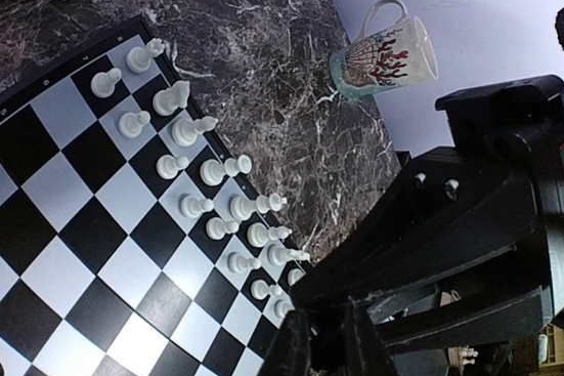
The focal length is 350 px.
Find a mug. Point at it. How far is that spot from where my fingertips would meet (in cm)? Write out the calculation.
Where the fingertips would meet: pixel (327, 323), depth ≈ 9.2 cm
Mug: pixel (390, 58), depth ≈ 44.8 cm
Forward = object depth - fingertip depth = 44.8 - 9.2 = 35.6 cm
Right of the fingertips ≈ 9.2 cm
Down from the fingertips ≈ -15.6 cm
Total distance = √(forward² + right² + down²) = √(35.6² + 9.2² + (-15.6)²) = 39.9 cm
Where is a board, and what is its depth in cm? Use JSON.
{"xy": [119, 289], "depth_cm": 16.5}
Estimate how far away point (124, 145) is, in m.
0.193
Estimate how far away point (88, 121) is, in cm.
17.5
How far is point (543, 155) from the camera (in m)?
0.090
